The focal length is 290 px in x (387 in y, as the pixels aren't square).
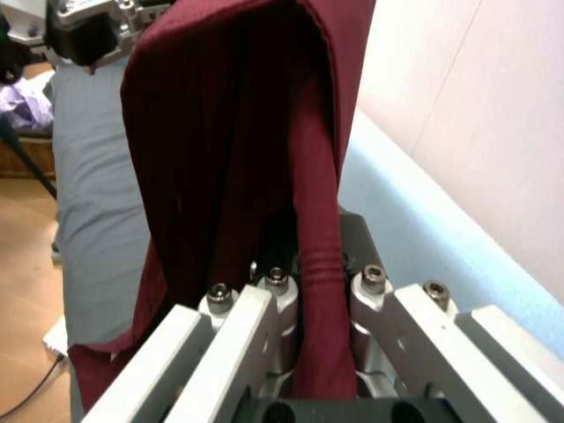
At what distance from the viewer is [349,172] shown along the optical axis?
2.362ft

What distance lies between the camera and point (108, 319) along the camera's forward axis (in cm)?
53.3

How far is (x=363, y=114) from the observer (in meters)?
0.807

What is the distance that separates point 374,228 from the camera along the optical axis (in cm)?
65.5
